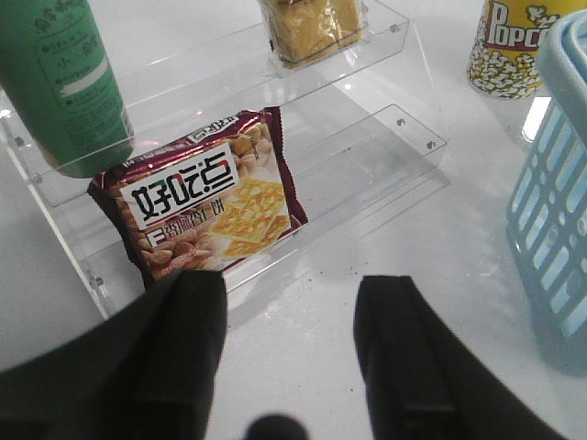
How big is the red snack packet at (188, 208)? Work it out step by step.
Physical size ≈ 13.3 cm
Edge pixels: (122, 238), (286, 166)
Size in the image = √((286 - 122)² + (238 - 166)²) = 179 px
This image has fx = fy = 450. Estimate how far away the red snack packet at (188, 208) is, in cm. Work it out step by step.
Distance = focal length · physical size / size in the image = 450 · 13.3 / 179 = 33.4 cm
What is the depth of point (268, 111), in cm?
34.1
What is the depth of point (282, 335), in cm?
35.3
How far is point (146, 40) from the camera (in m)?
0.615
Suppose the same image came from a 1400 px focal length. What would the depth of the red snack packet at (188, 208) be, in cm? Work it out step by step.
Distance = focal length · physical size / size in the image = 1400 · 13.3 / 179 = 104.0 cm
